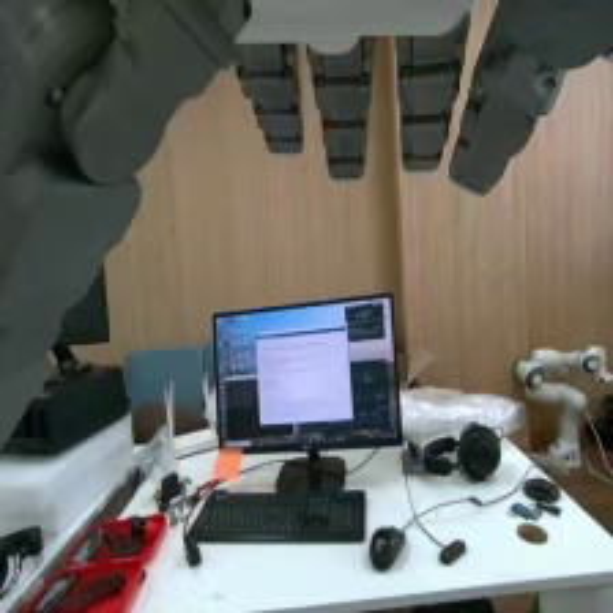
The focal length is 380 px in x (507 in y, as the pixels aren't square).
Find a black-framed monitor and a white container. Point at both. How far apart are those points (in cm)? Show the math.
Black-framed monitor: at (313, 379), depth ≈ 108.1 cm
White container: at (53, 493), depth ≈ 98.6 cm
Gap in the image plane ≈ 72.4 cm
Depth gap = 108.1 − 98.6 = 9.5 cm
Distance = √(gap in the image plane² + depth gap²) = √(72.4² + 9.5²) = 73.0 cm
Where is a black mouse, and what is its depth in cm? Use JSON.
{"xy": [387, 545], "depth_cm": 78.3}
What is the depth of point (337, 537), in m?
0.86
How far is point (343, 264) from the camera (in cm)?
266.9
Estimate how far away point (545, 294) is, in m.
2.59
